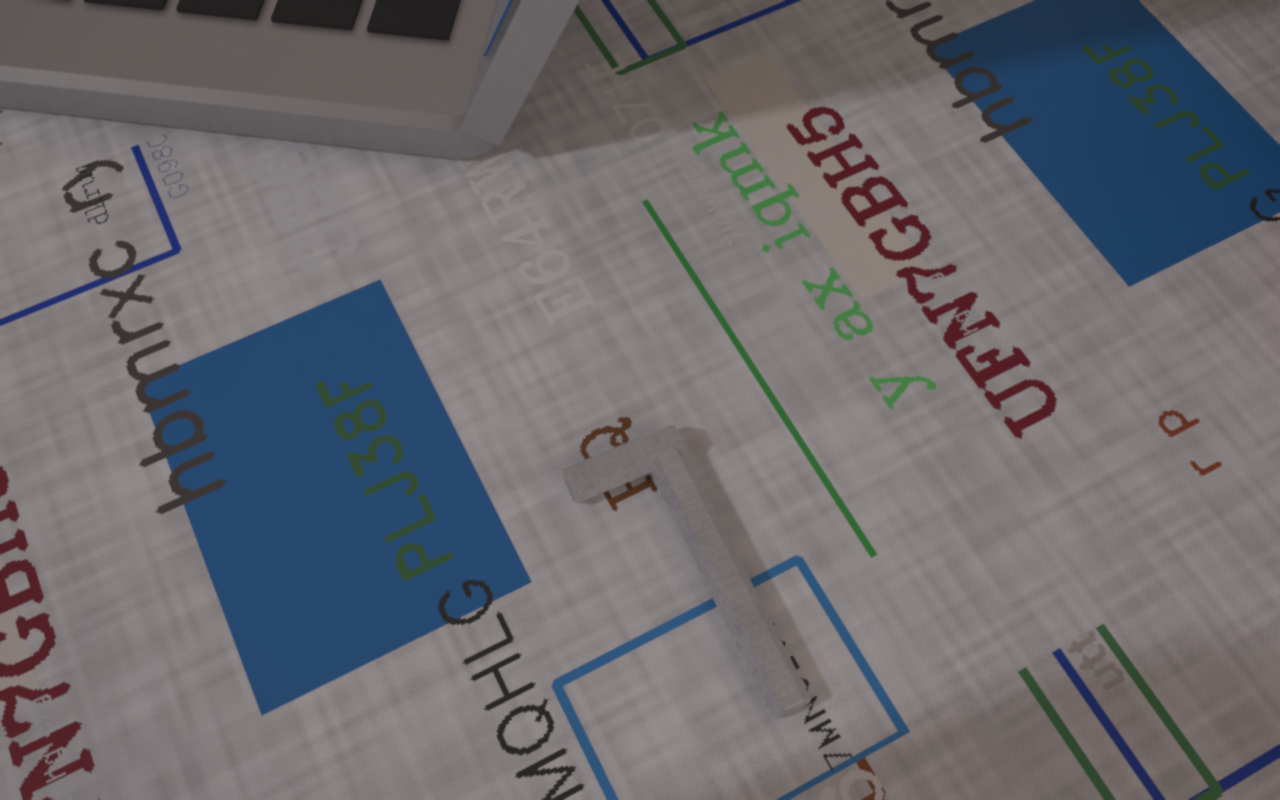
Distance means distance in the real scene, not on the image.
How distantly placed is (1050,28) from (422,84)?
0.416ft

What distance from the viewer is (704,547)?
186 millimetres

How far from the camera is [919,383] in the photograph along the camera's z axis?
20.6 cm

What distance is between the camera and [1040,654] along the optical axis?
184 mm

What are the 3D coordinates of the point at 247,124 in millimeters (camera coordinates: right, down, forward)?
(-75, -53, 227)

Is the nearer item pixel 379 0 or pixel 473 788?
pixel 473 788

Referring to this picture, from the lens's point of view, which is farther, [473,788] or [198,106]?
[198,106]

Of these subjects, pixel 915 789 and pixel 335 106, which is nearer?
pixel 915 789

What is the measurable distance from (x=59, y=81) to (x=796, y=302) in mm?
145

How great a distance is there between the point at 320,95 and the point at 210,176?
0.090 feet

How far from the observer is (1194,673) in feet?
0.598

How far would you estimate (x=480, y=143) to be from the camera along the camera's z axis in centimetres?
22.4

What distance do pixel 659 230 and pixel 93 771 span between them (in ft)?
0.424

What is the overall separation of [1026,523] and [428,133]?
127 mm

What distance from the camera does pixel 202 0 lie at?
231 millimetres

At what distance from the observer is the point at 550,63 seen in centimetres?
24.0

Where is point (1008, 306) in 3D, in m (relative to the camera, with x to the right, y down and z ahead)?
(0.066, -0.017, 0.212)

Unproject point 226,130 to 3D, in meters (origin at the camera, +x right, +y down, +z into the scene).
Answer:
(-0.080, -0.052, 0.230)

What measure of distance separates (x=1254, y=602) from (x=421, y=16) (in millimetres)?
179

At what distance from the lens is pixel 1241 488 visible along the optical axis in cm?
19.6

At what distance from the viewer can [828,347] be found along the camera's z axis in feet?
0.686
